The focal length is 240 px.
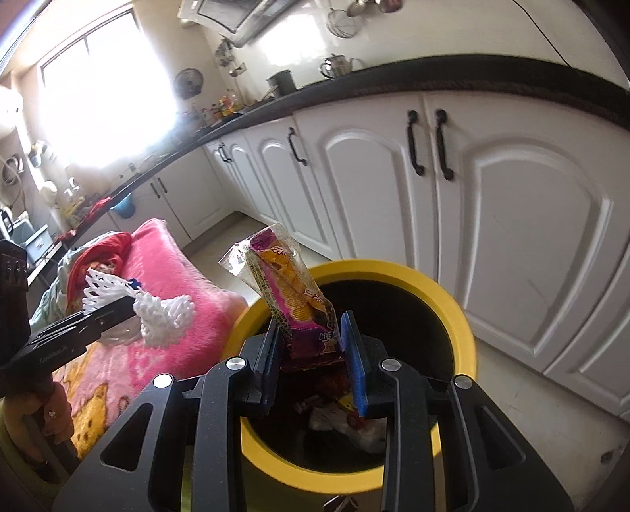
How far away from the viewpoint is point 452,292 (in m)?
0.539

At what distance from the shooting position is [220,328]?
265mm

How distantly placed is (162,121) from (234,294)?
2.223 metres

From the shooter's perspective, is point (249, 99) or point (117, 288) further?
point (249, 99)

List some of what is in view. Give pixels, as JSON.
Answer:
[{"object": "bright window", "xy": [105, 101]}]

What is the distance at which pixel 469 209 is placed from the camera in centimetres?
37.8

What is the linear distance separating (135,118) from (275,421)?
2.463 m

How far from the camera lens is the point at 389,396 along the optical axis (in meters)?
0.068

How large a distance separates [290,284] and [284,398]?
0.305 m

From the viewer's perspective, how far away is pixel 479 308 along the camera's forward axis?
0.486 m

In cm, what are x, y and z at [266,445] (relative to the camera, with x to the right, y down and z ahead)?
(-4.7, 18.4, 18.1)

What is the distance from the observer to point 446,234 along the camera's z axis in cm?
46.1

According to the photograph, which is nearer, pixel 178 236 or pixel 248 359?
pixel 248 359

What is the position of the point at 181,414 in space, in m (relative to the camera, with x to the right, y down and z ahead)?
(-0.043, 0.051, 0.058)

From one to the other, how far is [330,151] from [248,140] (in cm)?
50.0

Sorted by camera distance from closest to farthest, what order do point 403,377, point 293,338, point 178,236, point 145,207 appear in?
point 403,377, point 293,338, point 145,207, point 178,236

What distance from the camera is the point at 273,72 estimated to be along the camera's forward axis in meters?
1.288

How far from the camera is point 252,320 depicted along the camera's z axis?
0.293m
